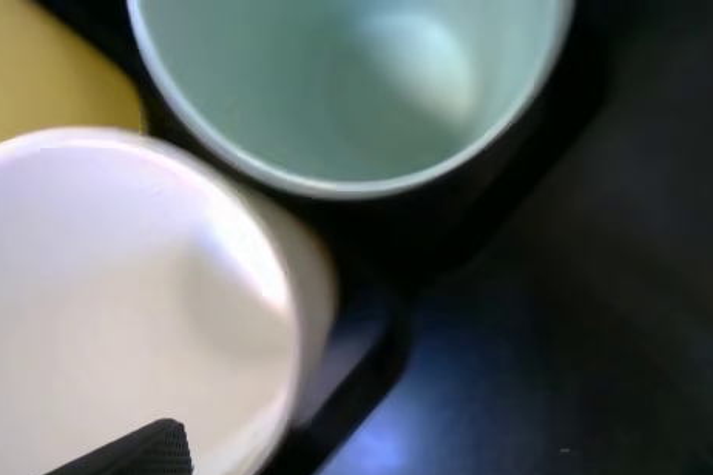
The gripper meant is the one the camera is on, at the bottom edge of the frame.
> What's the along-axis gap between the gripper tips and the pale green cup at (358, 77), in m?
Approx. 0.102 metres.
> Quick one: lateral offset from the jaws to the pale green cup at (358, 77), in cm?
2.6 centimetres left.
